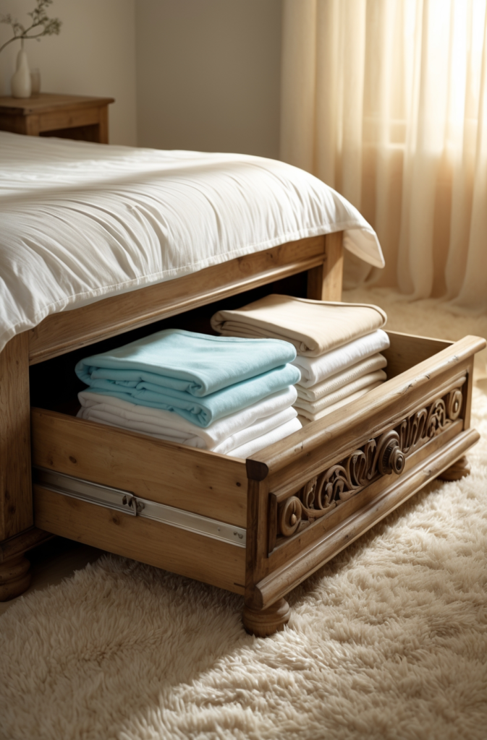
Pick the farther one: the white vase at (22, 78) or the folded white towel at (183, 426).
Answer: white vase
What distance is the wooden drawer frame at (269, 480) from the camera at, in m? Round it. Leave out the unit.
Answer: 2.02
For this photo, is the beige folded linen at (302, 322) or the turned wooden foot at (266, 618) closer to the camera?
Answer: turned wooden foot
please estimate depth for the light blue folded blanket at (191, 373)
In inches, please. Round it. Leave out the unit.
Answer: 84
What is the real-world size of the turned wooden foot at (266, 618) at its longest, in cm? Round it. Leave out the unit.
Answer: 8
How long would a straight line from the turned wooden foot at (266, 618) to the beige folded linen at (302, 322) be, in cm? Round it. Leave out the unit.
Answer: 72
